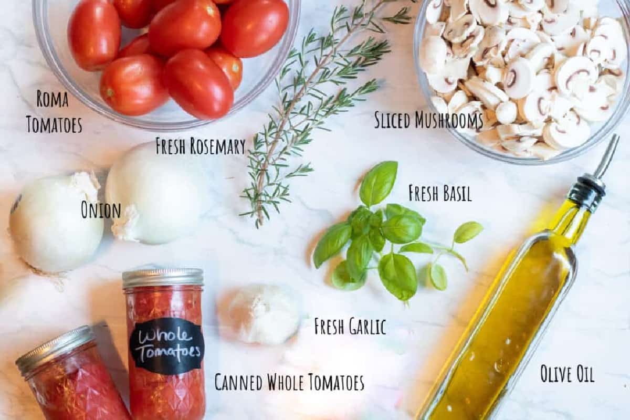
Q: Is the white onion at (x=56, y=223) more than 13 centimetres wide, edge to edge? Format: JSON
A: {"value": false}
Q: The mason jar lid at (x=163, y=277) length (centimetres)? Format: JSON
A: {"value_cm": 6.9}
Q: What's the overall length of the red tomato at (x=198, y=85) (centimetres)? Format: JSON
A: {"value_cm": 6.4}
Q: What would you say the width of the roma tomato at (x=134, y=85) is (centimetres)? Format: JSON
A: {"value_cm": 4.9}
